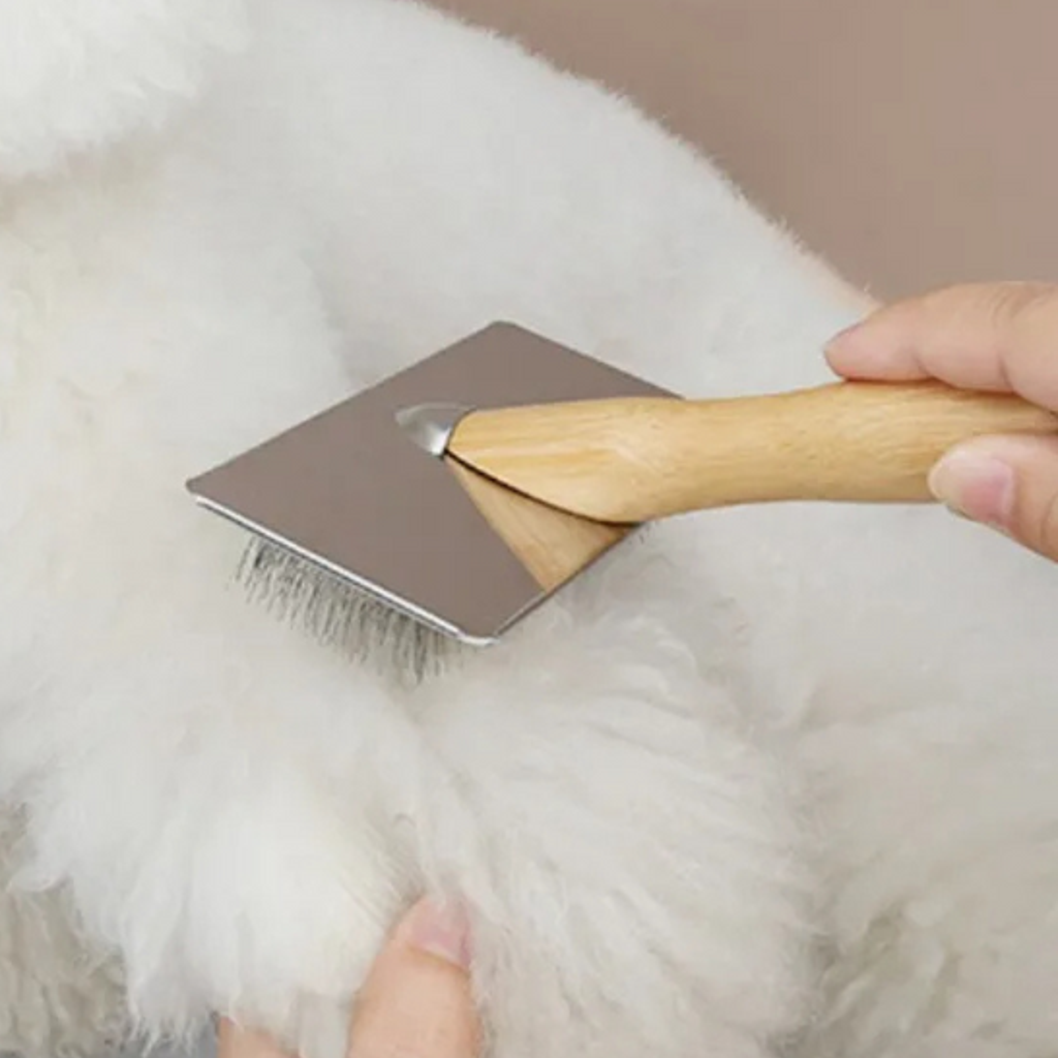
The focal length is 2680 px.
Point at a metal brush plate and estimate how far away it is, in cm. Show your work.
Location: (407, 489)
Edges: (283, 547), (632, 376)
Size in the image = sqrt((632 - 283)^2 + (547 - 376)^2) = 389 px
Real size ≈ 8.2 cm
Distance = focal length * real size / size in the image = 2680 * 8.2 / 389 = 56.5 cm
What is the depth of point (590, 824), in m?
0.565
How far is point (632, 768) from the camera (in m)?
0.575
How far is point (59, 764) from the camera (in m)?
0.596
